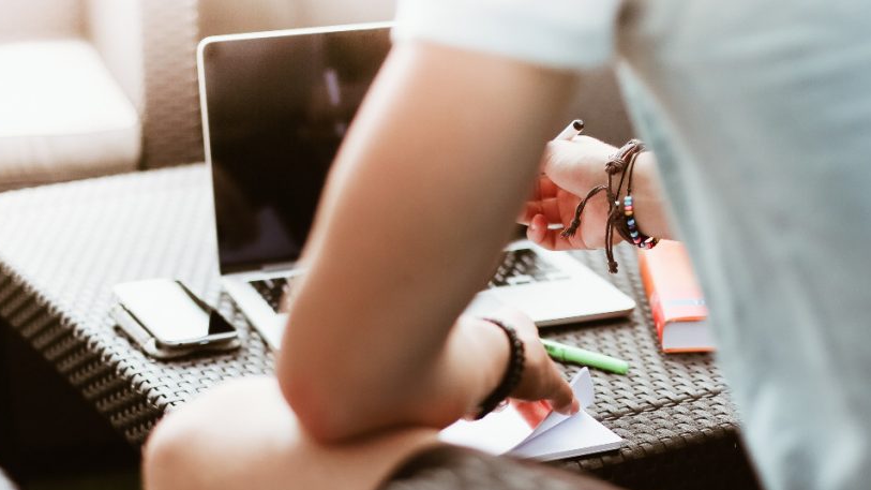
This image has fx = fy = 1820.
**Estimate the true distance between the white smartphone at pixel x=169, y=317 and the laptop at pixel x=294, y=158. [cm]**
20 centimeters

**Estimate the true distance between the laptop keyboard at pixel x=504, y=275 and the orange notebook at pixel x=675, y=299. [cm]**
16 centimeters

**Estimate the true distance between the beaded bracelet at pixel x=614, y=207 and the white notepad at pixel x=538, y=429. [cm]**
18 centimeters

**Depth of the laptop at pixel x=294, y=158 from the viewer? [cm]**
It's 140 centimeters away.

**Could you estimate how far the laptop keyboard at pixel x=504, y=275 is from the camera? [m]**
The laptop keyboard at pixel x=504, y=275 sits about 1.40 meters away.

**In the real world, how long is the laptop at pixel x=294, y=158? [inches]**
Estimated 14 inches.

